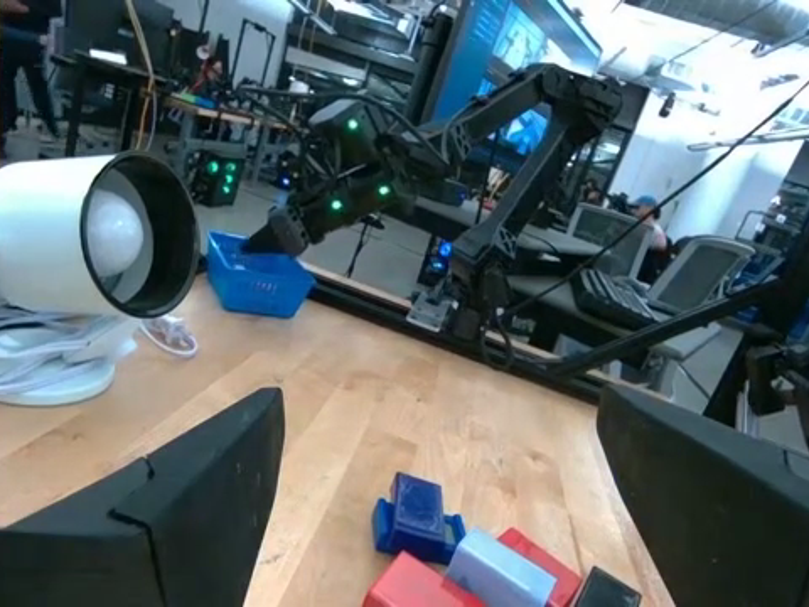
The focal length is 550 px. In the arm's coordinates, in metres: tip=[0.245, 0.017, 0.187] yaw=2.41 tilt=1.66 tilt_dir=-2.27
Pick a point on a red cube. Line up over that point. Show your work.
Red cube: at (570, 580)
Spot straight below the gripper: below the picture
Gap right in the picture ≈ 0.161 m
Gap up in the picture ≈ 0.183 m
Picture right, in the arm's axes = (cos(yaw), sin(yaw)) = (cos(2.41), sin(2.41)) = (-0.744, 0.668)
Picture up, in the arm's axes = (-sin(yaw), cos(yaw)) = (-0.668, -0.744)
Move = gap right × picture right + gap up × picture up = 0.161 × (-0.744, 0.668) + 0.183 × (-0.668, -0.744) = (-0.242, -0.029) m
Goal = tip + move = (0.245, 0.017) + (-0.242, -0.029) = (0.003, -0.012) m
Distance to move = √((-0.242)² + (-0.029)²) = 0.244 m
Lined up before the move (within 0.02 m)? 0.244 ≥ 0.02, so no
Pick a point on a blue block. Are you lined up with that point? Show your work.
Blue block: at (415, 530)
Spot straight below the gripper: below the picture
Gap right in the picture ≈ 0.060 m
Gap up in the picture ≈ 0.189 m
Picture right, in the arm's axes = (cos(yaw), sin(yaw)) = (cos(2.41), sin(2.41)) = (-0.744, 0.668)
Picture up, in the arm's axes = (-sin(yaw), cos(yaw)) = (-0.668, -0.744)
Move = gap right × picture right + gap up × picture up = 0.060 × (-0.744, 0.668) + 0.189 × (-0.668, -0.744) = (-0.171, -0.101) m
Goal = tip + move = (0.245, 0.017) + (-0.171, -0.101) = (0.074, -0.084) m
Distance to move = √((-0.171)² + (-0.101)²) = 0.199 m
Lined up (within 0.02 m)? 0.199 ≥ 0.02, so no
